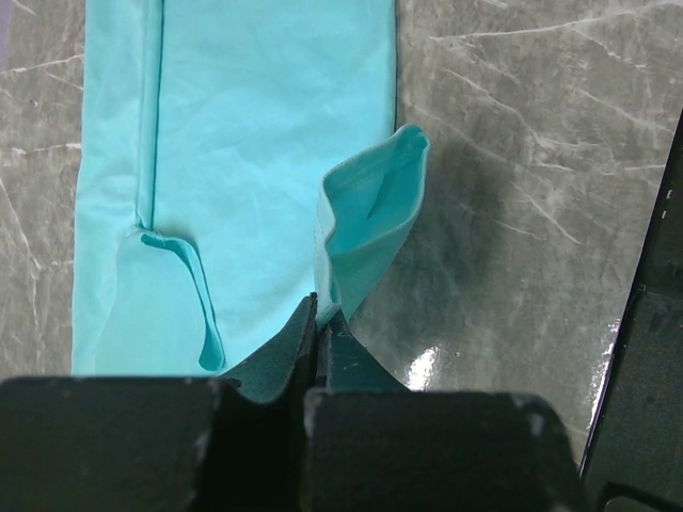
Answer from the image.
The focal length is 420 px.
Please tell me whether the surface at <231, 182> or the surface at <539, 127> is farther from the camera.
I think the surface at <231, 182>.
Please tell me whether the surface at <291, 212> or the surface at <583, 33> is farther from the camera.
I think the surface at <291, 212>.
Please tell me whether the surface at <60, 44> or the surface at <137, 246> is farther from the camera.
I think the surface at <60, 44>.
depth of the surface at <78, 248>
Maybe 42.1 centimeters.
